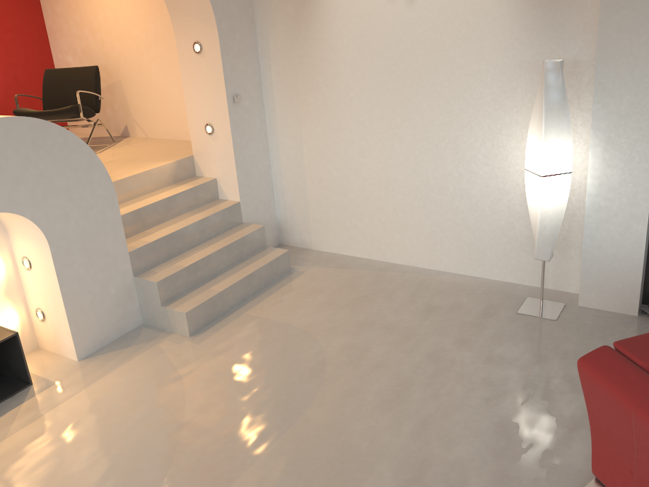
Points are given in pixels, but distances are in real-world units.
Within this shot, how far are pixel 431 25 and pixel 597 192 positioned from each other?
173cm

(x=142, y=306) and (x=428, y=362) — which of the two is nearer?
(x=428, y=362)

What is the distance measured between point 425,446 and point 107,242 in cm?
264

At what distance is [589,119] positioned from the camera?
432 cm

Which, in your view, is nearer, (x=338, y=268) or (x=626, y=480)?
(x=626, y=480)

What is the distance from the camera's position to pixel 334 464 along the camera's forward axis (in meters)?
3.26

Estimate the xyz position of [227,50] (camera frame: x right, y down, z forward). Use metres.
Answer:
(-0.82, -1.63, 5.30)

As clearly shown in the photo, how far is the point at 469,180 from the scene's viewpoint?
4965 mm

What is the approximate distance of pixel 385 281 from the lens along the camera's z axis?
5.28 m

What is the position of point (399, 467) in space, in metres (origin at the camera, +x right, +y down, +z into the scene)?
(0.38, 1.14, 3.20)

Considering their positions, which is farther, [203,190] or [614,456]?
[203,190]

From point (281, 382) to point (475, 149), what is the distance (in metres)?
2.33

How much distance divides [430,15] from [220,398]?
10.3 ft

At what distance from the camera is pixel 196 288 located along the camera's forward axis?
4.97 m

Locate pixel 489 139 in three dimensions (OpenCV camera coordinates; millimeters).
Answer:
(1258, -795, 4753)

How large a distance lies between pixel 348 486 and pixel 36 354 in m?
2.70

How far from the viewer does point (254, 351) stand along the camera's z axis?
14.4 ft

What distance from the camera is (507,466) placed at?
10.3ft

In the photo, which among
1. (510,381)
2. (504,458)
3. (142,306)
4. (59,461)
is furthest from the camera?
(142,306)

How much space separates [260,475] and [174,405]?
0.89 metres

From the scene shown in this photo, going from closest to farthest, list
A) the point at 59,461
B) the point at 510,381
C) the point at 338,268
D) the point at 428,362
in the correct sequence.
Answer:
the point at 59,461 < the point at 510,381 < the point at 428,362 < the point at 338,268

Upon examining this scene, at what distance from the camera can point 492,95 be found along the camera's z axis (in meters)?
4.63

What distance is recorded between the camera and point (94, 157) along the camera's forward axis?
171 inches
